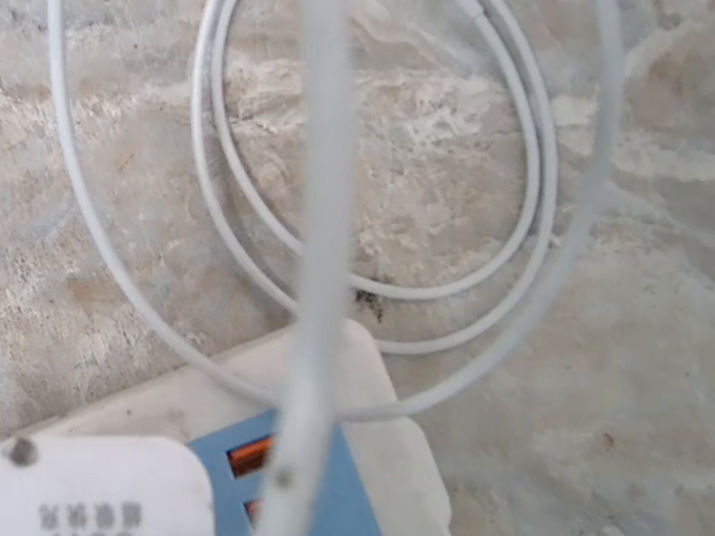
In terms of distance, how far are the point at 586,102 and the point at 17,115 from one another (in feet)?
0.49

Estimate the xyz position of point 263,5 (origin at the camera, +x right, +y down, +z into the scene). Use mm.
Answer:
(-26, -65, 192)

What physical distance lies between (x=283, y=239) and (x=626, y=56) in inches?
4.14

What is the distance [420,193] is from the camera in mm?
200

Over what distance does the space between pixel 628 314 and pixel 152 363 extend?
0.12 meters

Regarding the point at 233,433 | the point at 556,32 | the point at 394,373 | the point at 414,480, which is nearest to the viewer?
the point at 233,433

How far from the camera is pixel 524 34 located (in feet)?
0.71

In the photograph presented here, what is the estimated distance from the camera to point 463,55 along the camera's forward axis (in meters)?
0.21

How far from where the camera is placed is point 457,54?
20.9cm

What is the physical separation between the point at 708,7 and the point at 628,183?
5.3 cm

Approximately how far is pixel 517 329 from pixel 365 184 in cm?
5.0

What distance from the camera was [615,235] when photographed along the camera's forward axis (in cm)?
21.7

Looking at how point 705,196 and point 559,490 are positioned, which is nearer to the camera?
point 559,490

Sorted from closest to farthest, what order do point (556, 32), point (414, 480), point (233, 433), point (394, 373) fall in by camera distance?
point (233, 433) < point (414, 480) < point (394, 373) < point (556, 32)

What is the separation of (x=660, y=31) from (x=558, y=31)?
0.03 meters

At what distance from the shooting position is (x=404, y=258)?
196 millimetres

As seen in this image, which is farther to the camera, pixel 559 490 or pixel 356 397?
pixel 559 490

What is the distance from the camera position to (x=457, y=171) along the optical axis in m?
0.20

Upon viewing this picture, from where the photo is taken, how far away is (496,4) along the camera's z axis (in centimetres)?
20.9

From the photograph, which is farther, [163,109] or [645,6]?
[645,6]

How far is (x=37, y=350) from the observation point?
6.25 inches

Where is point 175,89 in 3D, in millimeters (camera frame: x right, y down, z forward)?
(-47, -43, 180)

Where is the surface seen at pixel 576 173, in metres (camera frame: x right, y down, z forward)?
(0.051, -0.023, 0.216)
